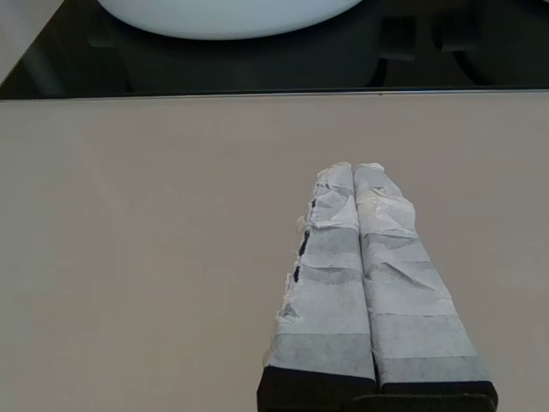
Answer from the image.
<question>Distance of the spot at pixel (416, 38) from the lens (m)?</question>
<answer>0.400 metres</answer>
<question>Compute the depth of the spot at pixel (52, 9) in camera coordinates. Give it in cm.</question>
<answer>50.1 centimetres</answer>
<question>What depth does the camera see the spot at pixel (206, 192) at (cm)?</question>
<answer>30.9 centimetres</answer>
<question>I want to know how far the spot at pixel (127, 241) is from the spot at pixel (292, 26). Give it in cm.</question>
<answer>25.6 centimetres</answer>
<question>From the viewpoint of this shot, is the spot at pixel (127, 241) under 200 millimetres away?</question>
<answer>no</answer>
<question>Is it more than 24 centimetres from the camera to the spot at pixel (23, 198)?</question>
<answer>yes</answer>
